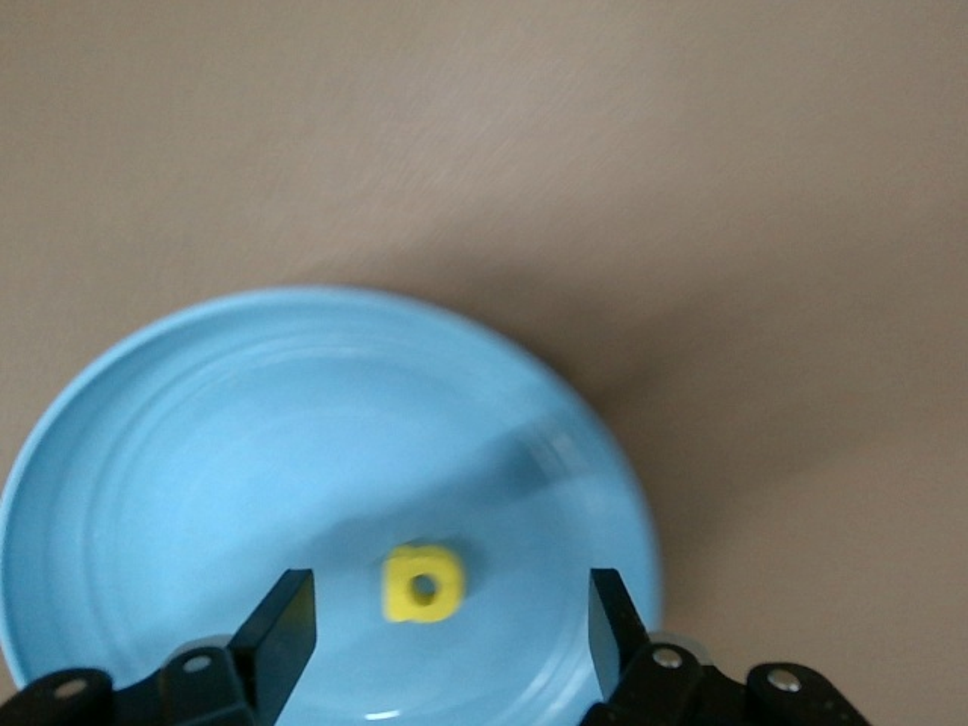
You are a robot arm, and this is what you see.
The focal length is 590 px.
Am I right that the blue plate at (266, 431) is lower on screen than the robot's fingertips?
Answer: No.
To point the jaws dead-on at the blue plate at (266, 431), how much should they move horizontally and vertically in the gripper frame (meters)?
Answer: left 0.058, up 0.042
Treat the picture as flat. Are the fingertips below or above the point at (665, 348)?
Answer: Below.
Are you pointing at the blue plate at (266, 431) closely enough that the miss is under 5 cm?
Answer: No.
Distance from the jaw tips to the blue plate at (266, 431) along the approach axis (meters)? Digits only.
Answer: 0.019
